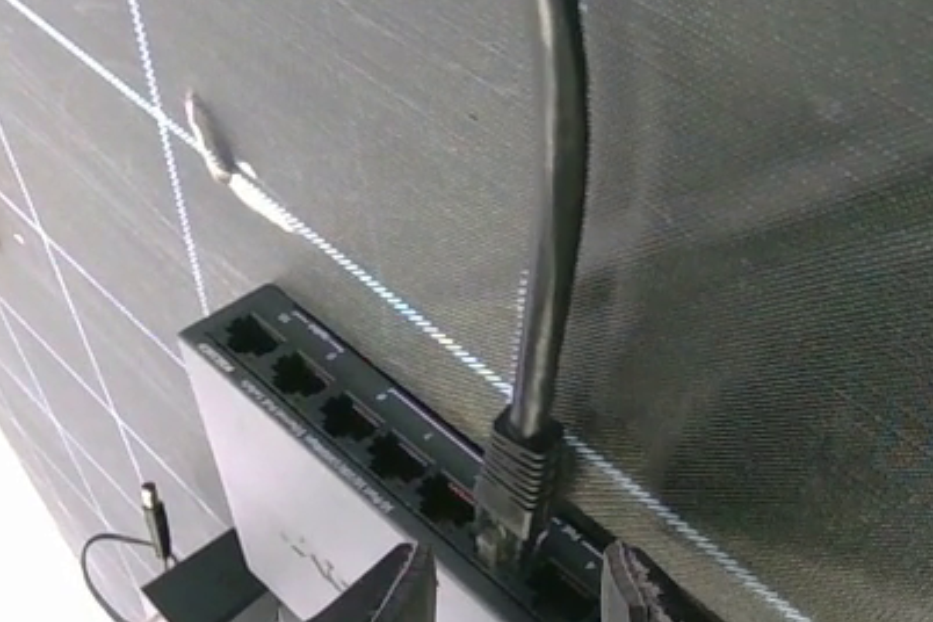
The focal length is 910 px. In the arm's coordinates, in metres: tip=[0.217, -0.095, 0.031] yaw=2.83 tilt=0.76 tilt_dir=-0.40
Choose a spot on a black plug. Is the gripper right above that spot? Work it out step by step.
Black plug: pixel (518, 486)
Spot straight below the gripper: (568, 515)
Offset right in the image ≈ -0.006 m
Offset up in the image ≈ 0.006 m
Image right, in the arm's axes = (cos(yaw), sin(yaw)) = (cos(2.83), sin(2.83)) = (-0.952, 0.307)
Image up, in the arm's axes = (-sin(yaw), cos(yaw)) = (-0.307, -0.952)
Move = offset right · image right + offset up · image up = -0.006 · (-0.952, 0.307) + 0.006 · (-0.307, -0.952) = (0.004, -0.008) m
Goal = tip + move = (0.217, -0.095) + (0.004, -0.008) = (0.221, -0.103) m
Length of the move = √(0.004² + (-0.008)²) = 0.009 m
Lined up (within 0.02 m)? 0.009 < 0.02, so yes
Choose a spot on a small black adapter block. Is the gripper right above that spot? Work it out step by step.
Small black adapter block: pixel (207, 592)
Spot straight below the gripper: (568, 515)
Offset right in the image ≈ -0.161 m
Offset up in the image ≈ -0.169 m
Image right, in the arm's axes = (cos(yaw), sin(yaw)) = (cos(2.83), sin(2.83)) = (-0.952, 0.307)
Image up, in the arm's axes = (-sin(yaw), cos(yaw)) = (-0.307, -0.952)
Move = offset right · image right + offset up · image up = -0.161 · (-0.952, 0.307) + (-0.169) · (-0.307, -0.952) = (0.205, 0.111) m
Goal = tip + move = (0.217, -0.095) + (0.205, 0.111) = (0.422, 0.016) m
Length of the move = √(0.205² + 0.111²) = 0.233 m
Lined up (within 0.02 m)? 0.233 ≥ 0.02, so no
